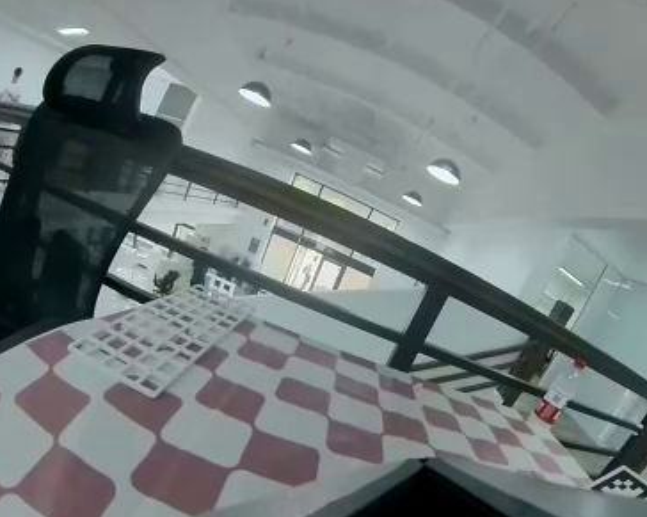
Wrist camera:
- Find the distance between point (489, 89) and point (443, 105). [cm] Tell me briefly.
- Between point (489, 89) and point (443, 105), the distance is 86 centimetres.
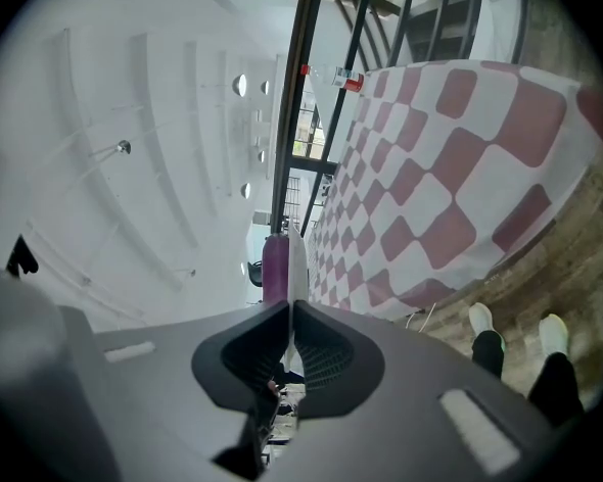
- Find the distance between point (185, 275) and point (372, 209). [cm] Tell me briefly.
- Between point (185, 275) and point (372, 209), the distance is 479 centimetres.
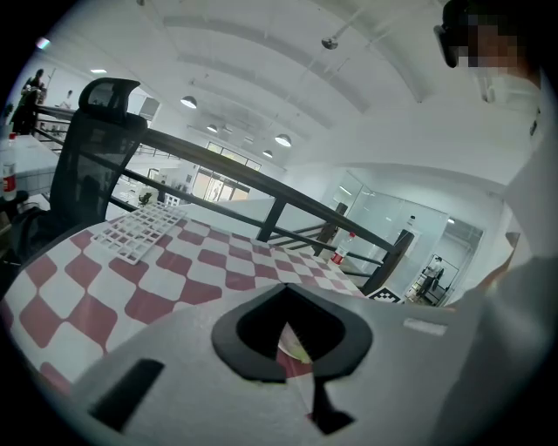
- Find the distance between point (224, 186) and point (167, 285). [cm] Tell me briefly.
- Between point (224, 186) and point (167, 285), the distance is 527 centimetres.
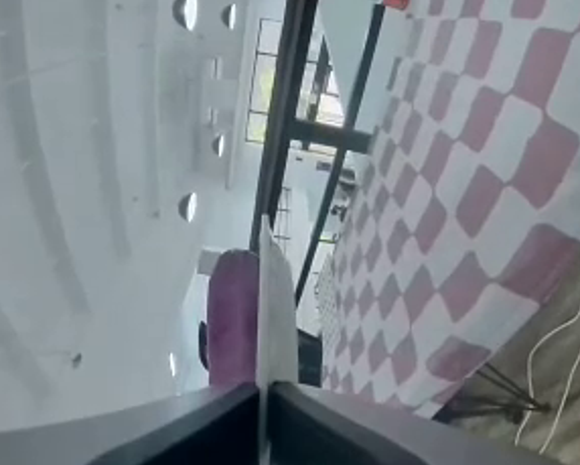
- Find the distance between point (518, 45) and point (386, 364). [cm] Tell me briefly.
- Between point (518, 45) and point (386, 364), the distance is 56 centimetres.
